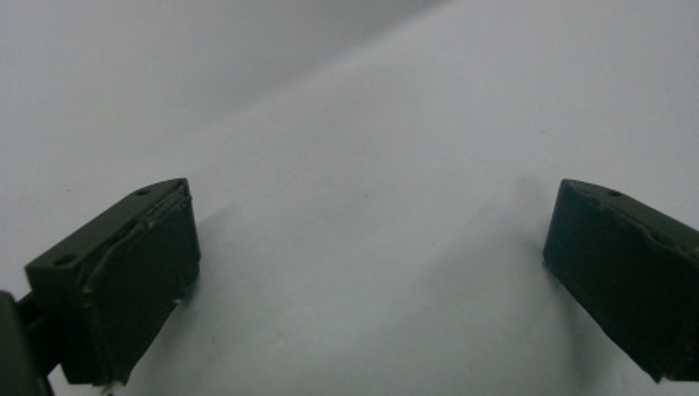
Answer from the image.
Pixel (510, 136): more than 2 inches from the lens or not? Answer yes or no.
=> yes
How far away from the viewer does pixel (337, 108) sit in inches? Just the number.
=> 4.6
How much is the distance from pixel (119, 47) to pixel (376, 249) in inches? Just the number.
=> 4.5
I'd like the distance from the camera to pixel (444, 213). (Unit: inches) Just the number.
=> 4.1
